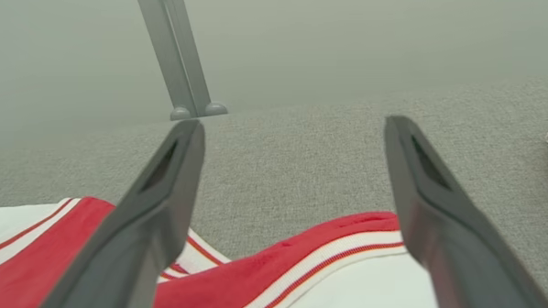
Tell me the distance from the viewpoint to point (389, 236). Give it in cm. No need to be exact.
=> 24
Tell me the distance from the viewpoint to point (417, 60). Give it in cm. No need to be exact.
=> 73
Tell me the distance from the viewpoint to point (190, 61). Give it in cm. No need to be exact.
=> 78
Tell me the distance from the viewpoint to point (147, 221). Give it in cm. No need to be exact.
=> 8
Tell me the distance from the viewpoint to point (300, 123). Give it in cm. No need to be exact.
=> 44
